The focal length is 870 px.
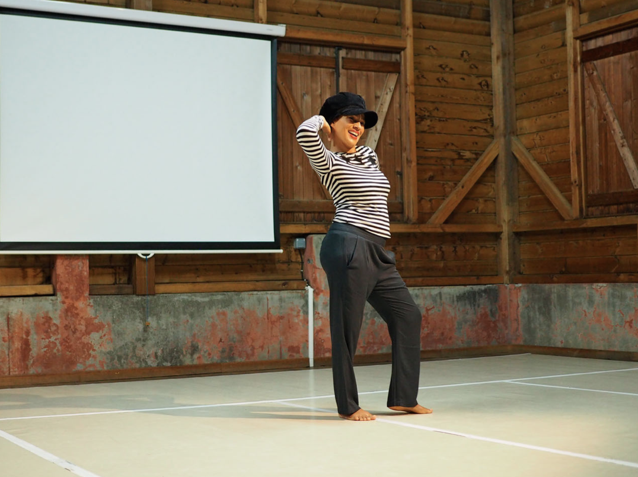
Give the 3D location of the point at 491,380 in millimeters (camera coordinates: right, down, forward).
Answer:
(1169, 965, 5948)

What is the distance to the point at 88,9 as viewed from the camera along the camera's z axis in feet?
22.0

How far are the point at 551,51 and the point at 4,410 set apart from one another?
601 centimetres

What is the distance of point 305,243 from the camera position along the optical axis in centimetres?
763

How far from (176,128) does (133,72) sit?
55 cm

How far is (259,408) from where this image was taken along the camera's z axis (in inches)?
187

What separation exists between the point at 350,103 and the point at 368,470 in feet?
6.26

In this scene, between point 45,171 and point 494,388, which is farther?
point 45,171

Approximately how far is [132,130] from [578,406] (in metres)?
4.02

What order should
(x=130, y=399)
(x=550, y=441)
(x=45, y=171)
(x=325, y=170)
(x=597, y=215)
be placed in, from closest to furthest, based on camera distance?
(x=550, y=441) → (x=325, y=170) → (x=130, y=399) → (x=45, y=171) → (x=597, y=215)

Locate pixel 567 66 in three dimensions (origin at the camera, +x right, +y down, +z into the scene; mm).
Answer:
(2333, -1618, 8187)

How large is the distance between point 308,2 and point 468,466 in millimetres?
5747

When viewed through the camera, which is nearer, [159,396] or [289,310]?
[159,396]

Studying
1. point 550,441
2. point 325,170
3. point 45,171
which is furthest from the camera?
point 45,171

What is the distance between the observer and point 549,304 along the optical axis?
8245 mm

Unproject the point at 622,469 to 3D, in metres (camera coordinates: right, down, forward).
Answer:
(1.02, 0.78, 2.95)

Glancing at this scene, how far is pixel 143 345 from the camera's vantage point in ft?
22.5

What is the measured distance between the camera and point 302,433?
3.82 m

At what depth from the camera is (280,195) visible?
7.65 metres

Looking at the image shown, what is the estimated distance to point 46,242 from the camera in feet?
21.3

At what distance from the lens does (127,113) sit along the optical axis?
6856mm

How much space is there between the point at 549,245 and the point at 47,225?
15.4 feet

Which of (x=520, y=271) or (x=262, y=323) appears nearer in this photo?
(x=262, y=323)
